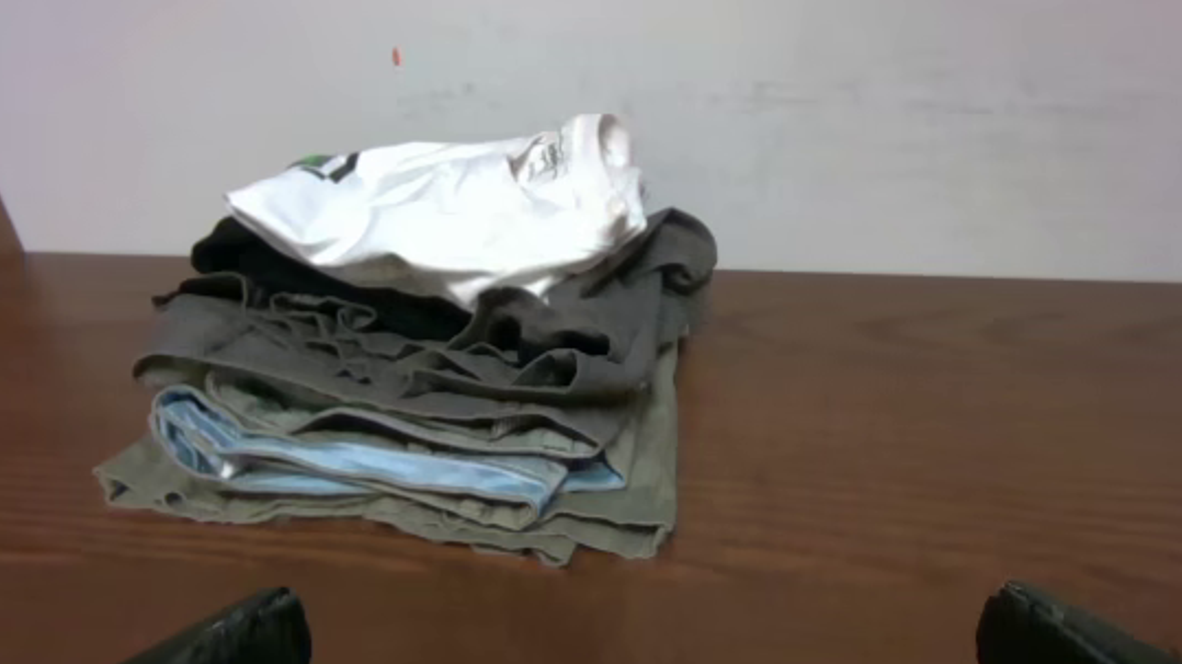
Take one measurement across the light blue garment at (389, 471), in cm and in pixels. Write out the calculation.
Real span ≈ 18.3 cm
Edge pixels: (152, 428), (549, 500)
Span in pixels = √((549 − 152)² + (500 − 428)²) = 403 px
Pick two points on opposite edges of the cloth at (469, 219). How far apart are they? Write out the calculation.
Real span ≈ 19.2 cm
Edge pixels: (281, 250), (639, 193)
Span in pixels = √((639 − 281)² + (250 − 193)²) = 363 px
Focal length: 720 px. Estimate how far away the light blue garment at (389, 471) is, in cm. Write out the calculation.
Distance from the camera = focal length × real span ÷ span in pixels = 720 × 18.3 ÷ 403 = 32.7 cm
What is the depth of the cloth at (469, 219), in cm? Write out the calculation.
Distance from the camera = focal length × real span ÷ span in pixels = 720 × 19.2 ÷ 363 = 38.1 cm
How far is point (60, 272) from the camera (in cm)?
57.9
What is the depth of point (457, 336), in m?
0.352
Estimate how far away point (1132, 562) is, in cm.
33.4
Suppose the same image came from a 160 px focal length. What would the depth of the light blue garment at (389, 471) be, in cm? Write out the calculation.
Distance from the camera = focal length × real span ÷ span in pixels = 160 × 18.3 ÷ 403 = 7.3 cm
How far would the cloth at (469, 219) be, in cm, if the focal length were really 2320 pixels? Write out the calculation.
Distance from the camera = focal length × real span ÷ span in pixels = 2320 × 19.2 ÷ 363 = 122.7 cm
